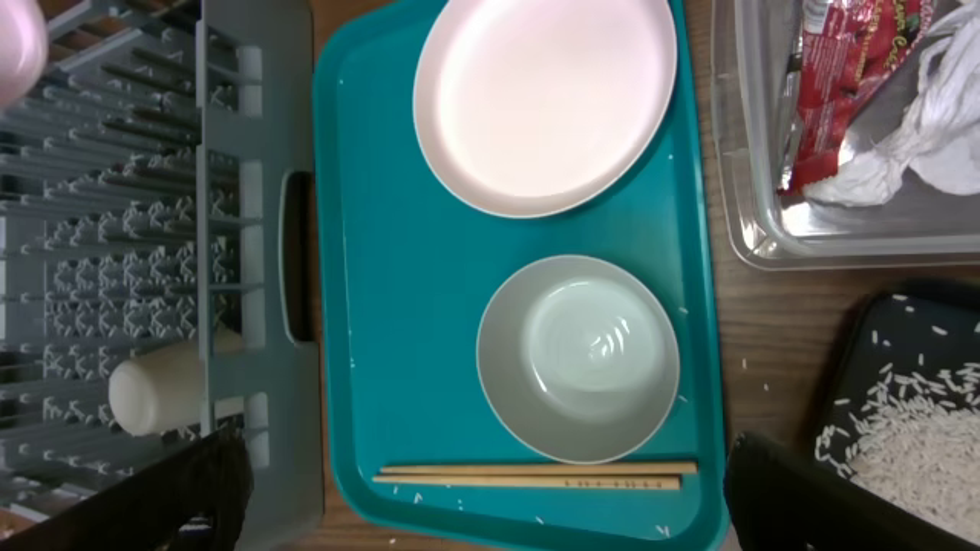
How much left-right adjustment before the fingers are lined up with the round pale plate seen at <545, 74>? (Unit: m)
0.040 m to the right
How much left-right adjustment before the fingers are lined up with the red wrapper seen at <862, 32>? (Unit: m)
0.188 m to the right
Using the camera on the wrist, should the hand be nudged up or down to point right at the round pale plate seen at <545, 74>?
Up
